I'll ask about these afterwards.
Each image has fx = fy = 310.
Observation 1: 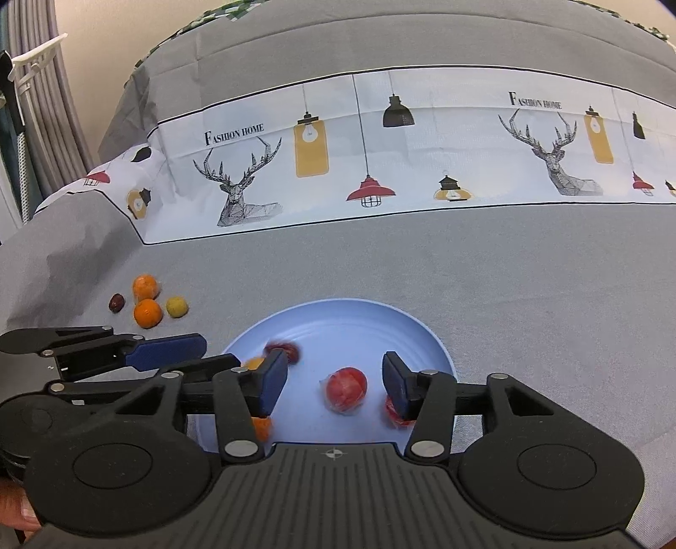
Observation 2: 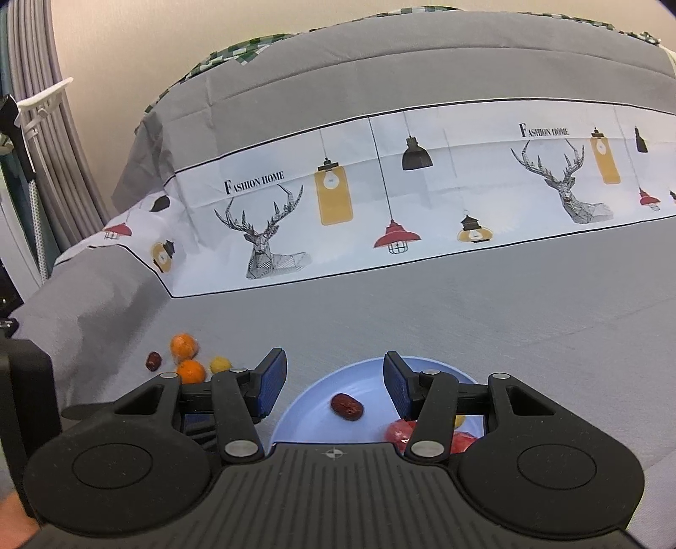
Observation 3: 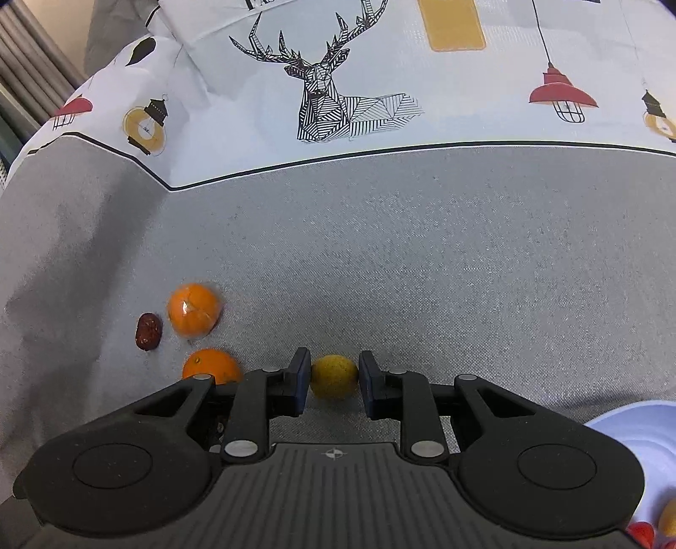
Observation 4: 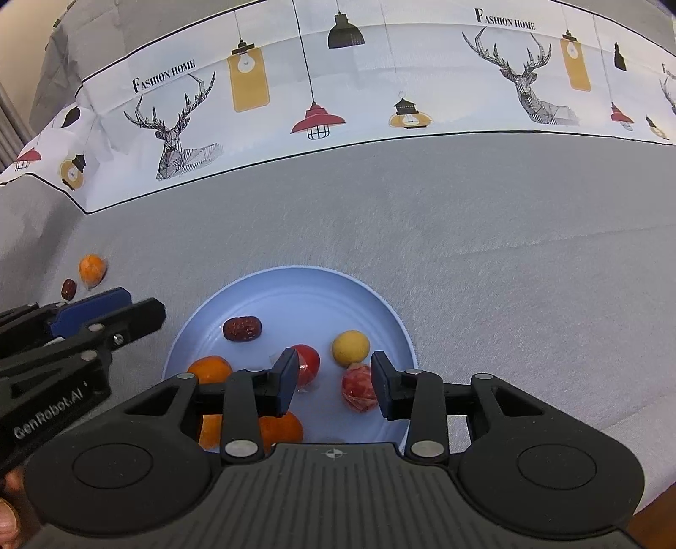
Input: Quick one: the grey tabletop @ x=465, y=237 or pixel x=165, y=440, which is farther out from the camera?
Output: grey tabletop @ x=465, y=237
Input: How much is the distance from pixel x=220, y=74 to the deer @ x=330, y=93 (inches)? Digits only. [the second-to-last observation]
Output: 6.2
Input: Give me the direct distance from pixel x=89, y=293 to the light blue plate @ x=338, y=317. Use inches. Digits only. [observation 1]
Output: 16.0
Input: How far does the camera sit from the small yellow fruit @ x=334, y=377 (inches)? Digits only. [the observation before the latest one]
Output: 5.1
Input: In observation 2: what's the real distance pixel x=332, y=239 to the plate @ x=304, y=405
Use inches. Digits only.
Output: 13.4
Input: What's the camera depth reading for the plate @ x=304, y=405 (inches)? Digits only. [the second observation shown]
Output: 11.3
